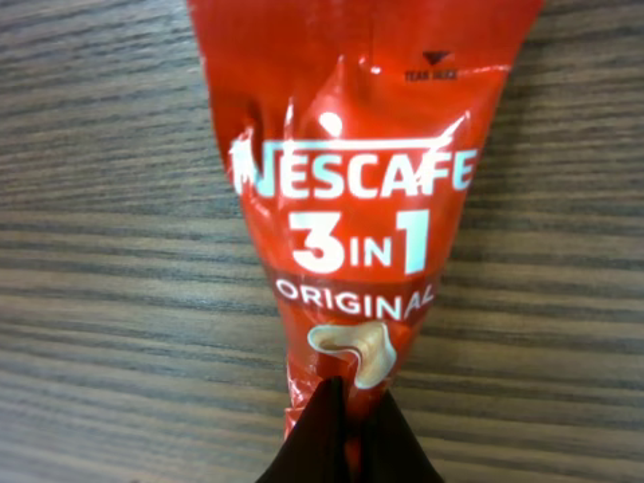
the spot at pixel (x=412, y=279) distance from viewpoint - 0.068 m.
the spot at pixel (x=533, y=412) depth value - 0.085 m.
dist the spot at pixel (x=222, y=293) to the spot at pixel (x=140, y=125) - 0.036 m.
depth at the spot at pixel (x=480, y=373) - 0.084 m.
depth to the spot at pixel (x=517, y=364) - 0.081 m.
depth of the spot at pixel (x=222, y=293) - 0.093 m.
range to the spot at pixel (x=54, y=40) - 0.076 m.
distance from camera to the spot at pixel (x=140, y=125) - 0.079 m.
